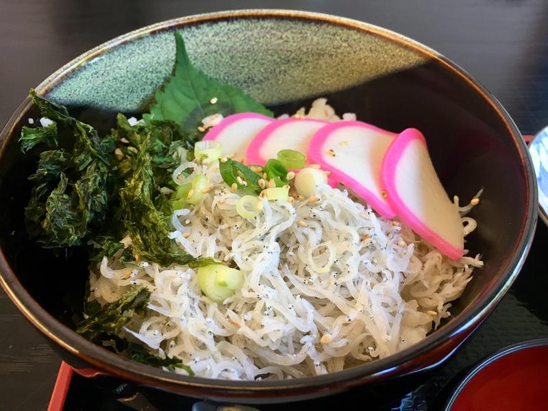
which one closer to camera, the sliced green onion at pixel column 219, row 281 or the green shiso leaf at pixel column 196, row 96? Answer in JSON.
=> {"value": "sliced green onion"}
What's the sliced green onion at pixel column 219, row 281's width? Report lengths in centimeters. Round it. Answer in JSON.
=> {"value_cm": 1}
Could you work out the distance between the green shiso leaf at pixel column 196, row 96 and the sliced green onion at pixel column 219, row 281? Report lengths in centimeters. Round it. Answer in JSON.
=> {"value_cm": 9}
